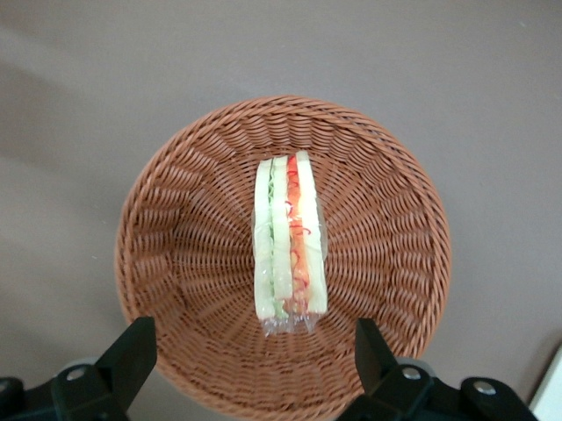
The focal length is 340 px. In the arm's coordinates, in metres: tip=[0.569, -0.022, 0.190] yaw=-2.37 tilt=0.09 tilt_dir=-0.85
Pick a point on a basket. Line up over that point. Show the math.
Basket: at (176, 219)
Spot straight below the gripper: (264, 286)
Gap right in the picture ≈ -0.090 m
Gap up in the picture ≈ 0.036 m
Picture right, in the arm's axes = (cos(yaw), sin(yaw)) = (cos(-2.37), sin(-2.37)) = (-0.717, -0.697)
Picture up, in the arm's axes = (-sin(yaw), cos(yaw)) = (0.697, -0.717)
Move = gap right · picture right + gap up · picture up = -0.090 · (-0.717, -0.697) + 0.036 · (0.697, -0.717) = (0.090, 0.037) m
Goal = tip + move = (0.569, -0.022) + (0.090, 0.037) = (0.659, 0.015) m
Distance to move = √(0.090² + 0.037²) = 0.097 m
Lined up to begin with (within 0.02 m)? 0.097 ≥ 0.02, so no
